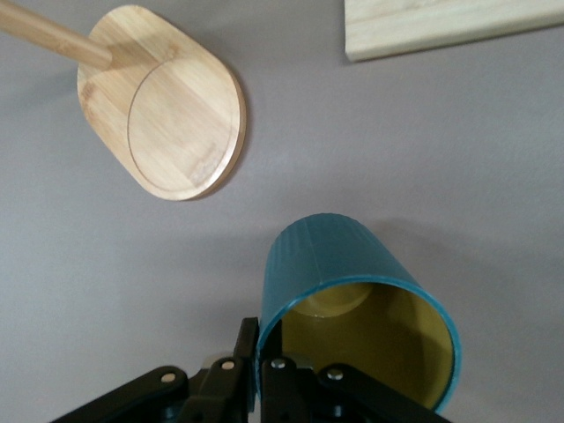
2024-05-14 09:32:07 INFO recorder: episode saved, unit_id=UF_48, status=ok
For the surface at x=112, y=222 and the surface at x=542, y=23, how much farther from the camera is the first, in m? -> 0.162 m
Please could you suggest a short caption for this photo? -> Robot gripper at a cup's rim
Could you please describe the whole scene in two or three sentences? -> A black gripper at the bottom of the view is at the rim of a blue, ribbed cup with a yellowish inside. A light wooden piece with a rounded base, a circular recess and a rod is at the upper left, and part of another pale wooden piece shows at the upper right. Everything is set against a plain grey surface.
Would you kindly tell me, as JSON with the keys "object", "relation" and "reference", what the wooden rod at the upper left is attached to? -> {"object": "wooden rod", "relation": "on", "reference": "rounded wooden base"}
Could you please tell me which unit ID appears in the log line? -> The unit ID in the log line is UF_48.
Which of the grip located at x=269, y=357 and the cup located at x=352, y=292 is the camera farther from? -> the cup
